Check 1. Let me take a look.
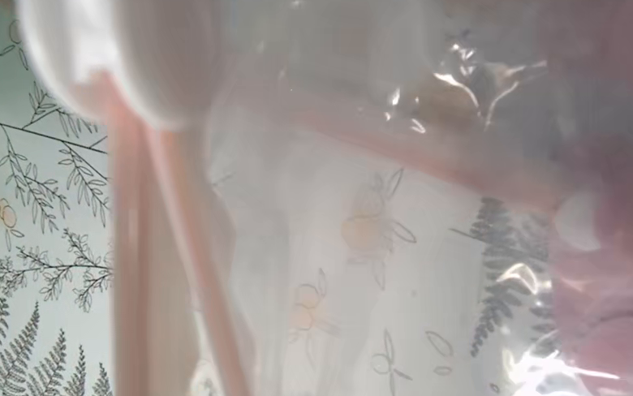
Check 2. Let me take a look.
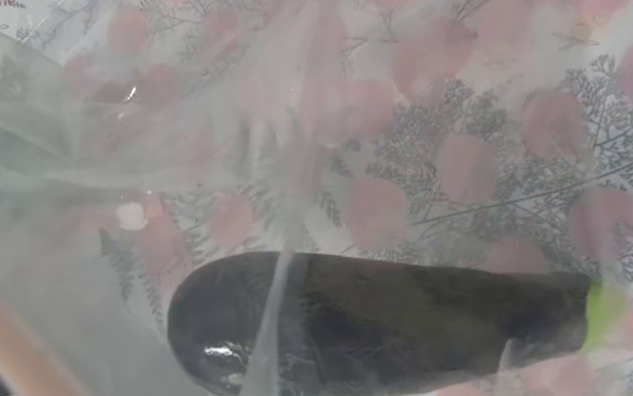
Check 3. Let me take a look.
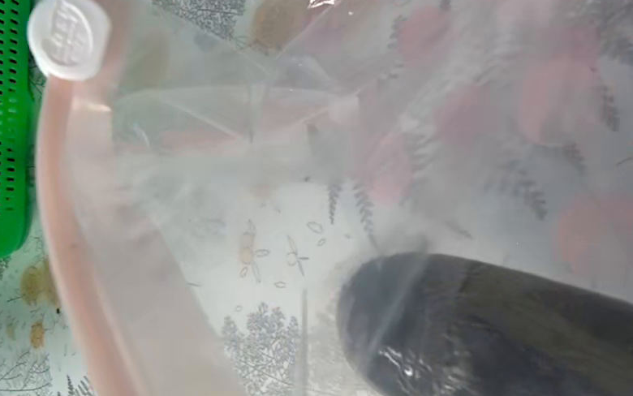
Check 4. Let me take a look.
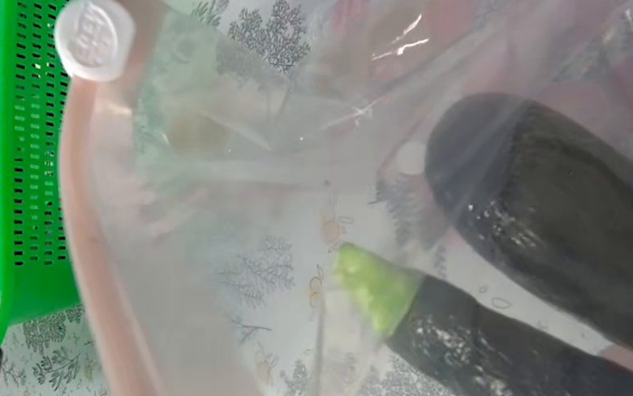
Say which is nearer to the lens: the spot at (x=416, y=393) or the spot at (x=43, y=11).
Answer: spot at (x=416, y=393)
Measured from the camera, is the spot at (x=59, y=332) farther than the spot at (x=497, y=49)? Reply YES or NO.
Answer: YES
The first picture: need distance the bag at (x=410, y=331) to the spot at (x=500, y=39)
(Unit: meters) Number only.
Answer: 0.087
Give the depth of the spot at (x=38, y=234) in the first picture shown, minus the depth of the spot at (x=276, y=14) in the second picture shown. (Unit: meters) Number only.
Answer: -0.040
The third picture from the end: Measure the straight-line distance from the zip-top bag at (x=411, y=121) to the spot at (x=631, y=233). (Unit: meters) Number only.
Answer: 0.094
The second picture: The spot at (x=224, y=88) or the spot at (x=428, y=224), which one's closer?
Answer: spot at (x=428, y=224)
